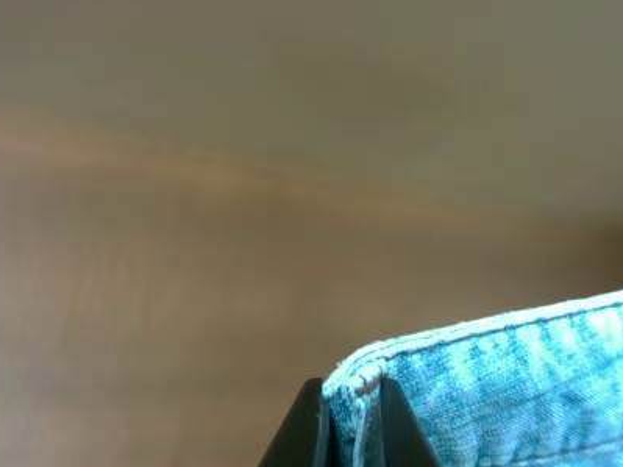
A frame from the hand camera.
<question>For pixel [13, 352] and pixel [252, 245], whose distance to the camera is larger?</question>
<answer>pixel [252, 245]</answer>
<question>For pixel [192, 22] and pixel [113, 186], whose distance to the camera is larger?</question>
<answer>pixel [113, 186]</answer>
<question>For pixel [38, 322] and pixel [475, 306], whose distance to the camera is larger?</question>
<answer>pixel [475, 306]</answer>
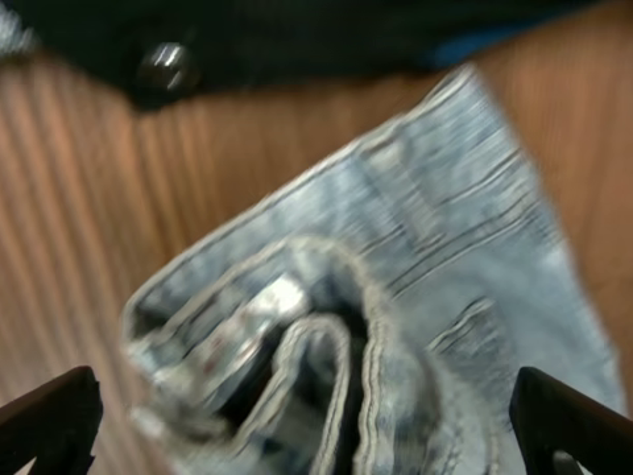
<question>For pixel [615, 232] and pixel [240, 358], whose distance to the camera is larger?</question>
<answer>pixel [615, 232]</answer>
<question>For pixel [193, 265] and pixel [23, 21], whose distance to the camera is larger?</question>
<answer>pixel [193, 265]</answer>
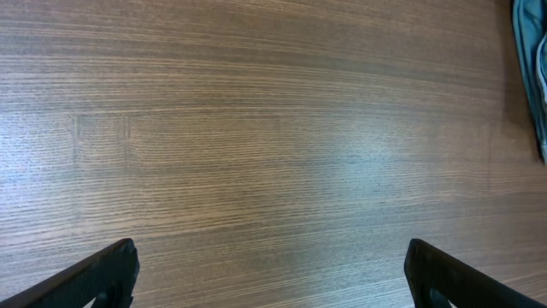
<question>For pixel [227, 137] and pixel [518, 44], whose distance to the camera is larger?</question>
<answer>pixel [518, 44]</answer>
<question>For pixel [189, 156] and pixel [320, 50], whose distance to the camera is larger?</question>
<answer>pixel [320, 50]</answer>
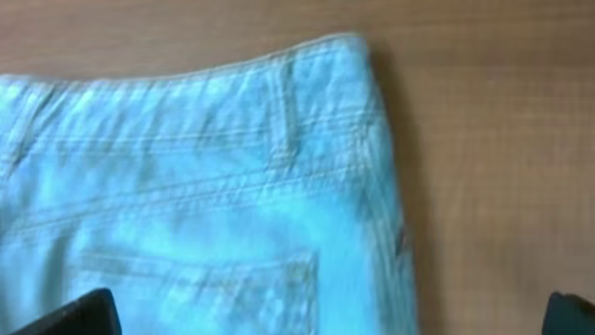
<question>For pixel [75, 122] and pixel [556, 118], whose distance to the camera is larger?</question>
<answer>pixel [75, 122]</answer>
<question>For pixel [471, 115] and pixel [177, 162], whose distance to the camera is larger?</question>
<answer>pixel [177, 162]</answer>
